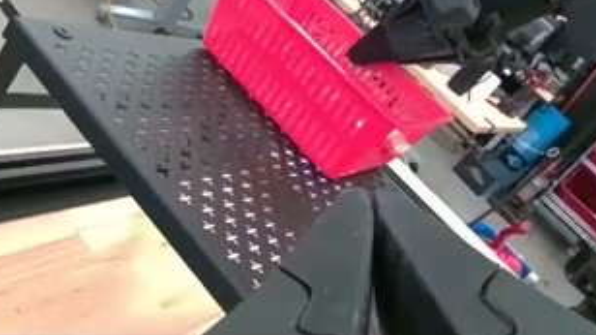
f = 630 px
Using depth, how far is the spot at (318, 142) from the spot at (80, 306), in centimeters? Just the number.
16.8
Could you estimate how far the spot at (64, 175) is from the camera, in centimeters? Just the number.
42.9
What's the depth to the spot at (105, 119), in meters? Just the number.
0.271
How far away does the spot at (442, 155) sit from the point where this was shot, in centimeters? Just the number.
360.4
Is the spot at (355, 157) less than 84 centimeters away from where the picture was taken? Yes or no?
Yes
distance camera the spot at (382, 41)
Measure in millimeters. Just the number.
425
